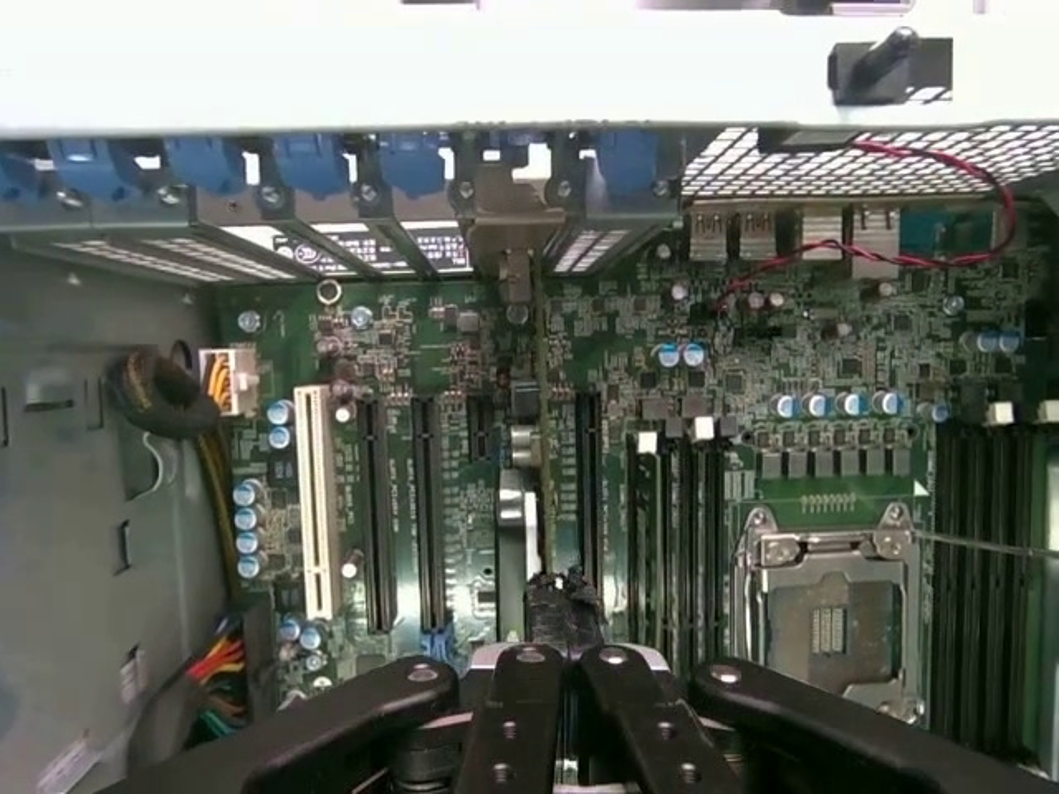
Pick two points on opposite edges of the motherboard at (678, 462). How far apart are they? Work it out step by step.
Physical span ≈ 30.6 cm
Edge pixels: (234, 458), (1018, 466)
Span in the image = √((1018 - 234)² + (466 - 458)²) = 784 px
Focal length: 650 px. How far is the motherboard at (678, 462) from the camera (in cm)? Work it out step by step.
Depth = focal length · physical span / span in the image = 650 · 30.6 / 784 = 25.4 cm
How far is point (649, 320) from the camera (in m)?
0.248
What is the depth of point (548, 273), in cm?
23.4
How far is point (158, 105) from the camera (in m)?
0.093
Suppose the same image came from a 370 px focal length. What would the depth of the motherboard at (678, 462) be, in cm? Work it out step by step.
Depth = focal length · physical span / span in the image = 370 · 30.6 / 784 = 14.4 cm
